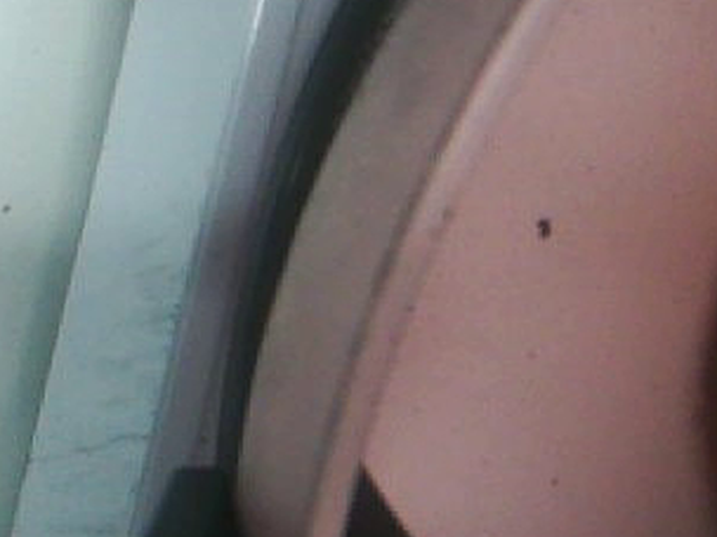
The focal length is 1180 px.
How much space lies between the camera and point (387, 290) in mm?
87

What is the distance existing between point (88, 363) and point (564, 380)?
62mm

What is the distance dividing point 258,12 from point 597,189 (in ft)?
0.147

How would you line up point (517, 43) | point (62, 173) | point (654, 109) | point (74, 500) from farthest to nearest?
point (62, 173), point (74, 500), point (654, 109), point (517, 43)

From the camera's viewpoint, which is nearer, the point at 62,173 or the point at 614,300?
the point at 614,300

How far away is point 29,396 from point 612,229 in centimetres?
10.0

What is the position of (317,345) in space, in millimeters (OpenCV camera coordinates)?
(-3, 6, 94)

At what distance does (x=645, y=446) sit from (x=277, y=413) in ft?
0.210

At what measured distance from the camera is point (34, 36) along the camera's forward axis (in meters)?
0.175

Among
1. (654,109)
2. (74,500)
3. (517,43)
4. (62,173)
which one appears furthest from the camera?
(62,173)

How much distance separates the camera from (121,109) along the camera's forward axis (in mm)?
158

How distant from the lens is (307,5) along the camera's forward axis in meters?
0.144

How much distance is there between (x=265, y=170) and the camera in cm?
14.7

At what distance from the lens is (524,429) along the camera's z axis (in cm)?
13.6

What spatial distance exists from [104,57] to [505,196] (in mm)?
86

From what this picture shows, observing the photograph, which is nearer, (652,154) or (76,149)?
(652,154)

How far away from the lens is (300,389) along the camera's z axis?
0.095 metres

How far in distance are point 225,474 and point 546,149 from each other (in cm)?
4.7

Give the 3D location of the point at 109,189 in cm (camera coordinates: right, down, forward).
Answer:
(-3.4, -1.1, 15.7)

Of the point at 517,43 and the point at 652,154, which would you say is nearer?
the point at 517,43

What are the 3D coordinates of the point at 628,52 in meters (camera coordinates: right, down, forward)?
(0.028, -0.023, 0.127)

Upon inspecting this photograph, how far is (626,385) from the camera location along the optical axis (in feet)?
0.472

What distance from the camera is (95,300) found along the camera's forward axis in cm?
15.6
